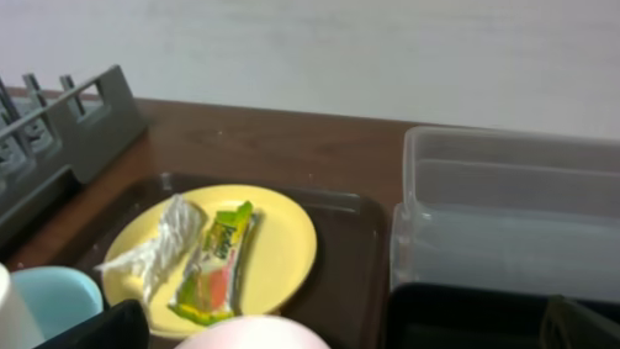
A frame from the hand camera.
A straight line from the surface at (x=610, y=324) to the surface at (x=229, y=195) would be 0.39 metres long.
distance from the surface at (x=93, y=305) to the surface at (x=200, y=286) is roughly 0.08 metres
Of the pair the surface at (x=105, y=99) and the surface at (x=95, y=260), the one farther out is the surface at (x=105, y=99).
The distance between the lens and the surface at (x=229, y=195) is 0.44 metres.
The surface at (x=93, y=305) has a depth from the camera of 0.30 metres.
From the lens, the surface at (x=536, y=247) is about 0.37 metres away.
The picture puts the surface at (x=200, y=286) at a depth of 0.34 metres.
